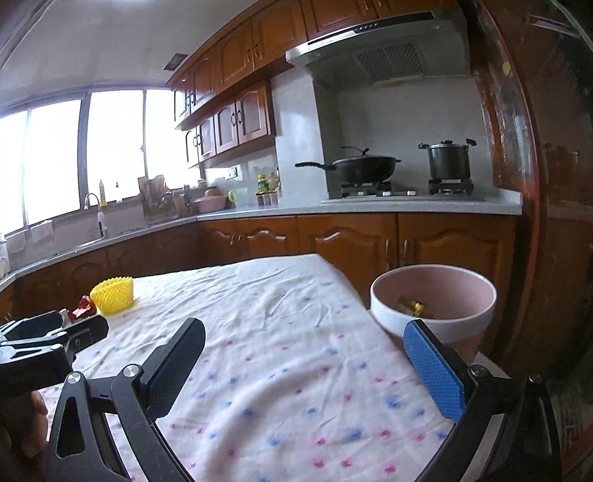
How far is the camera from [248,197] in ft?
6.04

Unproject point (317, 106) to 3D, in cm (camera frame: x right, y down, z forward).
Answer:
(11.4, -76.1, 120.1)

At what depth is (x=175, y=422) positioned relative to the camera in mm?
149

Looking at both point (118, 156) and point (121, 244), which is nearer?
point (121, 244)

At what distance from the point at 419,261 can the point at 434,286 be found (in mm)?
434

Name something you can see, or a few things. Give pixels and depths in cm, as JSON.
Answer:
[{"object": "pink bin", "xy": [434, 306], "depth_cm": 39.2}]

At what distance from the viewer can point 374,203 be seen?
0.83 meters

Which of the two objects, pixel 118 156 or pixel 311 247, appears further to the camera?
pixel 118 156

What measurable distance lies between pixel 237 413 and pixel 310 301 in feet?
0.76

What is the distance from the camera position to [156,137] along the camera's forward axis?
1.91 m

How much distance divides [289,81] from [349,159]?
713mm

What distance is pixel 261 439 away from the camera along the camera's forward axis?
138 millimetres

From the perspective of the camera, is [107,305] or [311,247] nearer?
[107,305]

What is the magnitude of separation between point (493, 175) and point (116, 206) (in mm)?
2549

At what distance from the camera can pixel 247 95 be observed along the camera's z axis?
1.42m

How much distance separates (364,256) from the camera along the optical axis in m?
0.91

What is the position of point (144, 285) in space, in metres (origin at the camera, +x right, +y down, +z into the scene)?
(-0.417, 0.118, 0.552)

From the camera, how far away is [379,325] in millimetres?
286
